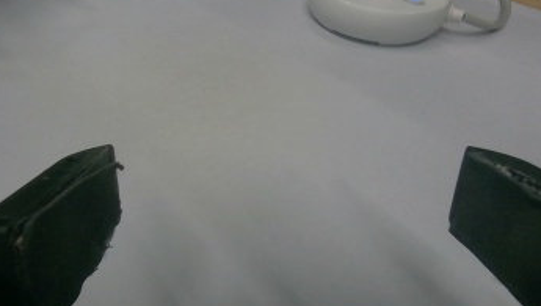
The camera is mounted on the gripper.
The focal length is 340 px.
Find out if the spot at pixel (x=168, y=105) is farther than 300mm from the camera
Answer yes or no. No.
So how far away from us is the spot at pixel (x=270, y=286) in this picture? Around 140mm.
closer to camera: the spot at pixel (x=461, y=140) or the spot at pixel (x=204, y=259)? Should be the spot at pixel (x=204, y=259).
